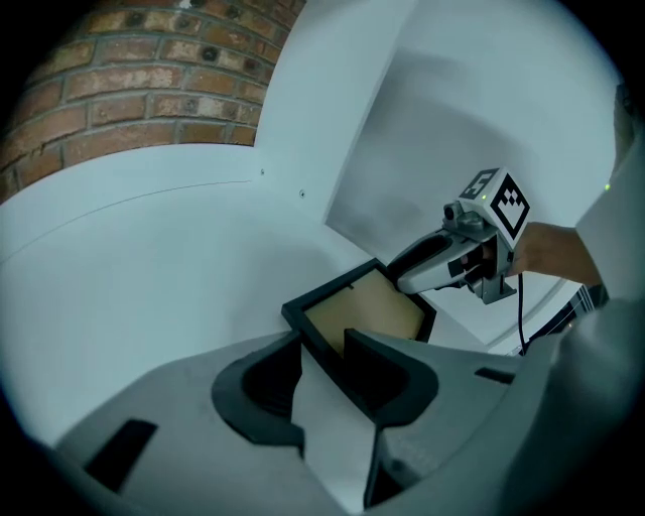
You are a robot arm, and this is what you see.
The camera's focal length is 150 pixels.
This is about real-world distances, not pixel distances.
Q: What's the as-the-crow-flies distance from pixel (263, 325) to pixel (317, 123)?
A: 28.7 cm
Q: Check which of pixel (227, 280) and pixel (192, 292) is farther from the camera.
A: pixel (227, 280)
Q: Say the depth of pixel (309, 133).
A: 21.3 cm
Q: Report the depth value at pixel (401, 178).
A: 42.0 cm
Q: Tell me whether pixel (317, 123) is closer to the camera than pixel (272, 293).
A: nope
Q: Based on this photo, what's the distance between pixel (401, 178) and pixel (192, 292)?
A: 55.0 cm
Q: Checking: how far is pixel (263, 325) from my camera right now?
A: 11.3 cm
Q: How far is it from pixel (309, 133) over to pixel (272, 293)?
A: 25.4 cm
